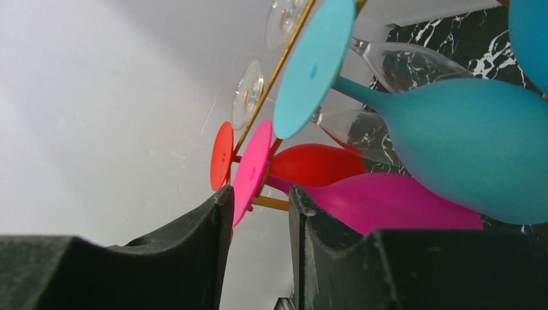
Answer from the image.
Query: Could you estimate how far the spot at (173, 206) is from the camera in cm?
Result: roughly 60.2 centimetres
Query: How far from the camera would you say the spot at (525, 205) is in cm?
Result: roughly 15.1 centimetres
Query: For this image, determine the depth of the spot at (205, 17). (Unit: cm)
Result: roughly 52.4 centimetres
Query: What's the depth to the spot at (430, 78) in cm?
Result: roughly 25.5 centimetres
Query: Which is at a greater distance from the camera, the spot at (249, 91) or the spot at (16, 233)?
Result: the spot at (16, 233)
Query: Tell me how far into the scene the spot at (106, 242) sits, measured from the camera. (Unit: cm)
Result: roughly 58.2 centimetres
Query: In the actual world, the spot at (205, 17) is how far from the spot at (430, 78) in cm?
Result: roughly 42.8 centimetres
